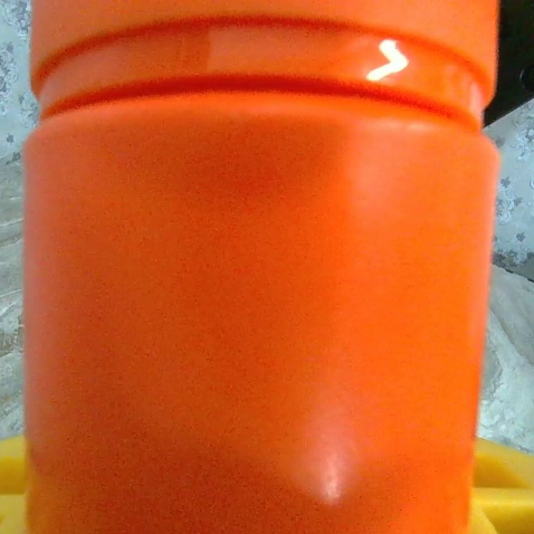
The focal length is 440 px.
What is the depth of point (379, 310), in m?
0.04
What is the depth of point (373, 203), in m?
0.04
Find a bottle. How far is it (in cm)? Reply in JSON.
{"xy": [249, 279], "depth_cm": 4.2}
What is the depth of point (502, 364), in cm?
45.5
